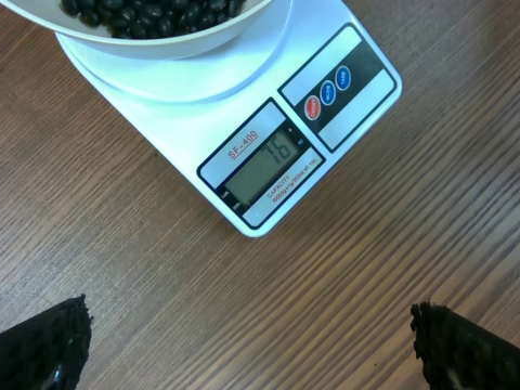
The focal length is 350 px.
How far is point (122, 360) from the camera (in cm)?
23.8
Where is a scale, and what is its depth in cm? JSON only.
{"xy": [254, 112], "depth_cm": 22.1}
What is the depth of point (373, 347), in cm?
26.3
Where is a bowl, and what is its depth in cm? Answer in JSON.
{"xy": [90, 37], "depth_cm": 13.0}
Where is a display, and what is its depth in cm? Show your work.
Pixel: (277, 152)
Endpoints: (235, 195), (289, 141)
Apparent span = √((289 - 235)² + (195 - 141)²) = 76 px
Physical span ≈ 5.0 cm
Distance = focal length · physical span / apparent span = 350 · 5.0 / 76 = 23.0 cm
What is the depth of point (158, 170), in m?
0.24
